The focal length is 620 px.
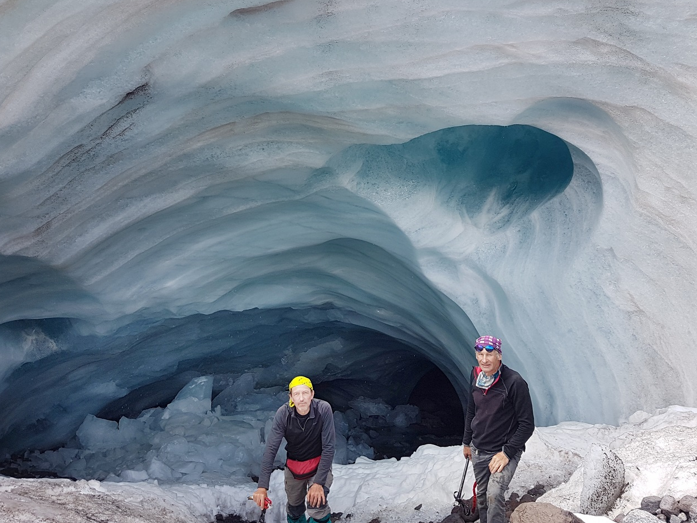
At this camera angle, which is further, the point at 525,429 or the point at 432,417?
the point at 432,417

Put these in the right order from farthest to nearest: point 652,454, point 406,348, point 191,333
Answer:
point 406,348 > point 191,333 > point 652,454

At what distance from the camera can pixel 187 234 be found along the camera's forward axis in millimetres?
6034

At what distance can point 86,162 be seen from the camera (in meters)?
4.60

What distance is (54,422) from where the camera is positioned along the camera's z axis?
8.64m

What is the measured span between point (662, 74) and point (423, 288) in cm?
361

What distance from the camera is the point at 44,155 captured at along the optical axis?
428 centimetres

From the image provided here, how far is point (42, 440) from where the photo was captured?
28.4 feet

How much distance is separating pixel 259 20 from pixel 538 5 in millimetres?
1739

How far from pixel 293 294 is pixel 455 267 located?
2.53 meters

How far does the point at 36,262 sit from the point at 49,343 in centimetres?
201

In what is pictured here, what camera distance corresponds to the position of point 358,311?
327 inches

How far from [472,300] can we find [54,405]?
19.5ft

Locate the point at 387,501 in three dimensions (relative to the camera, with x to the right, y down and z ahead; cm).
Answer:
(31, 191, 502)

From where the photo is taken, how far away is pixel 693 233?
407cm

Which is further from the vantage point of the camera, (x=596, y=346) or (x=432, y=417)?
(x=432, y=417)

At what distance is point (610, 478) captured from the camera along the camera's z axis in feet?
10.6

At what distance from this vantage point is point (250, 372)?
33.5 ft

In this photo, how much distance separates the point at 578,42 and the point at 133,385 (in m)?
7.58

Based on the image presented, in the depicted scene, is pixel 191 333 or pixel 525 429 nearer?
pixel 525 429

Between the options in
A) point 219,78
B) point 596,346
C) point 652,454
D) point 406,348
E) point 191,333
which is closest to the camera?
point 652,454

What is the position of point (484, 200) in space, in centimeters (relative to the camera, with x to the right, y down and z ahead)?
(123, -55, 565)

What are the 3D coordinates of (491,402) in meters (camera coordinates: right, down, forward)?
(0.77, 0.76, 3.37)
